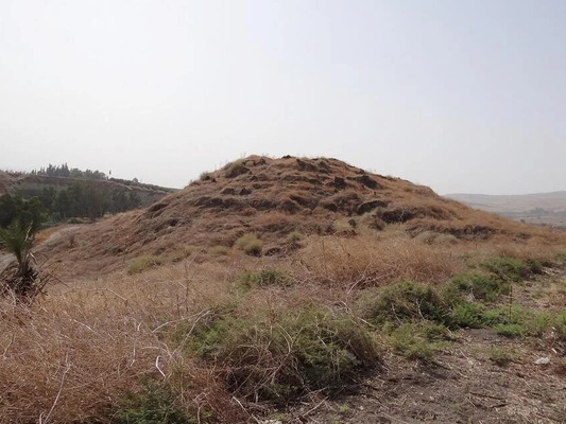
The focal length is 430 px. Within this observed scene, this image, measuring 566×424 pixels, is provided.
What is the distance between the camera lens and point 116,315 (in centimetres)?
386

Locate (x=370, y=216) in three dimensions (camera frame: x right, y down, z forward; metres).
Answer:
(3.59, 0.20, 17.68)

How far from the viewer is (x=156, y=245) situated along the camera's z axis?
16.2 metres

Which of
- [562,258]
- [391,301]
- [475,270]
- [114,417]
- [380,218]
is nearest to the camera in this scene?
[114,417]

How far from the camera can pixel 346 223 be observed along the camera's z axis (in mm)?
16638

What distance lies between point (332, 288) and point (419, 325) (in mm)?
1419

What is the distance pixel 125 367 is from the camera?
286 centimetres

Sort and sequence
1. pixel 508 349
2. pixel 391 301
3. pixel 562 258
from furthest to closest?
pixel 562 258
pixel 391 301
pixel 508 349

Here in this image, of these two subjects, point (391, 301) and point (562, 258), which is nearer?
point (391, 301)

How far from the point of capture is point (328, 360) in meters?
3.56

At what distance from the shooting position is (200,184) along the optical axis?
2290 cm

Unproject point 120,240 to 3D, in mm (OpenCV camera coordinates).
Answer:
(-7136, 1239, 18702)

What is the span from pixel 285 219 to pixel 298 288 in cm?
1100

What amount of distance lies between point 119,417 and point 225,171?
2195cm

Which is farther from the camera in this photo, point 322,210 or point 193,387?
point 322,210

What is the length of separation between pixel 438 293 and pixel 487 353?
5.69 feet

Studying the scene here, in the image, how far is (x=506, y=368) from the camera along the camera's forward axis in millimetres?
3980

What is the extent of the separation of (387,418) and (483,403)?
83 centimetres

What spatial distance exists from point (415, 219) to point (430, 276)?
10.2 metres

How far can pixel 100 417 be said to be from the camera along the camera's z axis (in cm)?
253

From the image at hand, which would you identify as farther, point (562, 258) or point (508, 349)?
point (562, 258)

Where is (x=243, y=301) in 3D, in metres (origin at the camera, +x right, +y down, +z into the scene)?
(-0.42, 0.96, 4.58)

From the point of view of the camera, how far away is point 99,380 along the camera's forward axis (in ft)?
8.65
